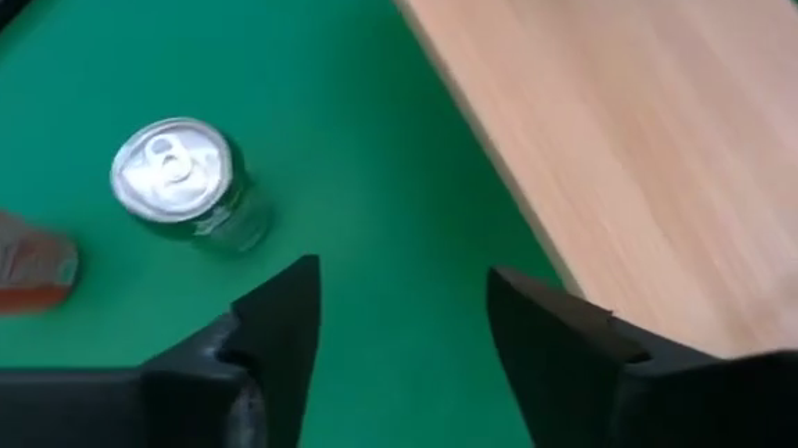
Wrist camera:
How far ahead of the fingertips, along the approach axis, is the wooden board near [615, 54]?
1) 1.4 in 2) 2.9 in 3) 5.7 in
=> 3
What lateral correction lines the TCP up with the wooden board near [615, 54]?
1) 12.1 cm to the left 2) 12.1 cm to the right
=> 2
